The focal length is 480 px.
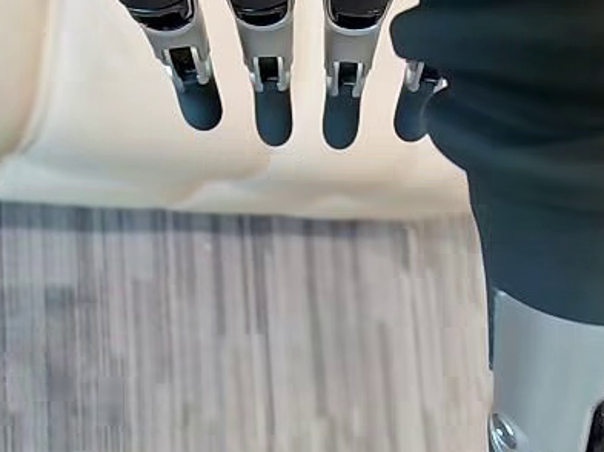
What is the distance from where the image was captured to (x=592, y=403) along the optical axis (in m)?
0.067

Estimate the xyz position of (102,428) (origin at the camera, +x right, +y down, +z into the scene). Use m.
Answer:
(-0.263, 0.266, 0.634)

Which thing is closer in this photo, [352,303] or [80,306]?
[80,306]

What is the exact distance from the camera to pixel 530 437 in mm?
74

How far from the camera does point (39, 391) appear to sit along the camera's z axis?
0.593m

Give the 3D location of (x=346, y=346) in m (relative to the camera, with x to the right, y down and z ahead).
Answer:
(0.088, 0.238, 0.941)

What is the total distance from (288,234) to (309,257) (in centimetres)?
6.6

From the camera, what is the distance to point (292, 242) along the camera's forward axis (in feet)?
2.853

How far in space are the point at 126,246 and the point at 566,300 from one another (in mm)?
682

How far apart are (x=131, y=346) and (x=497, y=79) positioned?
27.22 inches

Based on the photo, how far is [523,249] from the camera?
6.2 centimetres

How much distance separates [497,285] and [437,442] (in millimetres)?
1205

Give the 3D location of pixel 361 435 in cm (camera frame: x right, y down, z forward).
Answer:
(11.9, 41.6, 94.7)

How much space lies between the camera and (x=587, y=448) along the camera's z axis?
0.072m

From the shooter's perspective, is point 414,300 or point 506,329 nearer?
point 506,329

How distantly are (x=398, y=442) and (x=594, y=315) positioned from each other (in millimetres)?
1077

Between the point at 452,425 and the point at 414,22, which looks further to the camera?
the point at 452,425

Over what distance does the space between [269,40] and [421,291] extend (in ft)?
3.416

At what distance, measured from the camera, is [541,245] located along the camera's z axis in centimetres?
6.0

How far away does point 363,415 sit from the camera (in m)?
0.955

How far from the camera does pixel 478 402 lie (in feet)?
4.146

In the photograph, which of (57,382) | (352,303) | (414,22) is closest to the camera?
(414,22)

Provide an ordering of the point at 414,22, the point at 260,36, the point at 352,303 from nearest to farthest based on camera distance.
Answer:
the point at 414,22 < the point at 260,36 < the point at 352,303
